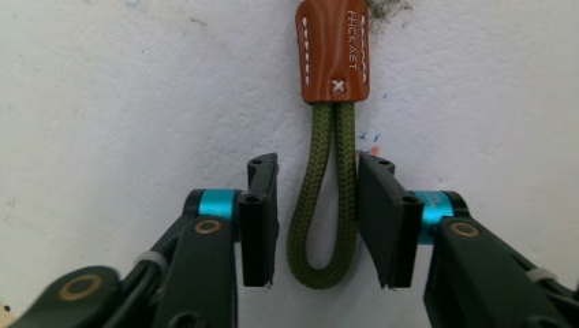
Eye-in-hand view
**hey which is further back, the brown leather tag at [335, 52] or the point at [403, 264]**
It's the brown leather tag at [335, 52].

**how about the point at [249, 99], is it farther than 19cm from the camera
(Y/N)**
N

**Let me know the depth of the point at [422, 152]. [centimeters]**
Looks like 11.0cm.

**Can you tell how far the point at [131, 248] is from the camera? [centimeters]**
The camera is 12.4cm from the point at [131, 248].

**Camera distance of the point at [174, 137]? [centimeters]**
Depth: 11.7cm.

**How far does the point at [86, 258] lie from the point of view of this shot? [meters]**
Approximately 0.127m.

